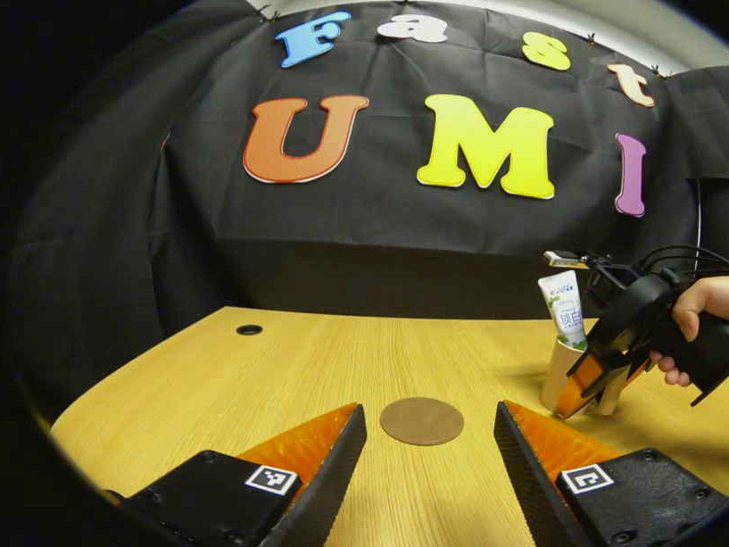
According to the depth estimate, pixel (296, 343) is 456 millimetres from the camera.
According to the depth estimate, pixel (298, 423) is 248 millimetres from the camera.
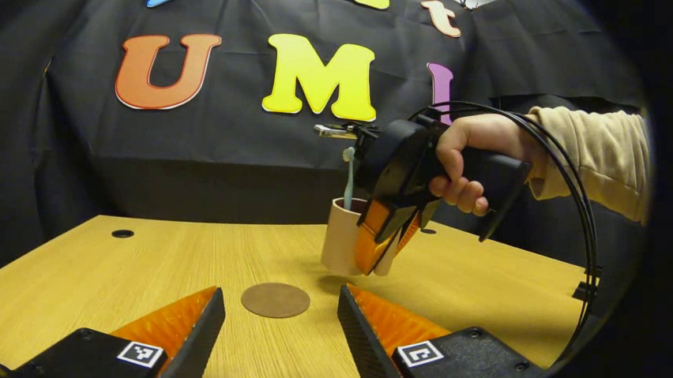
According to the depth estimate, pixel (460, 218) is 897 millimetres from the camera.
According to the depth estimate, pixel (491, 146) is 209 millimetres from the camera.
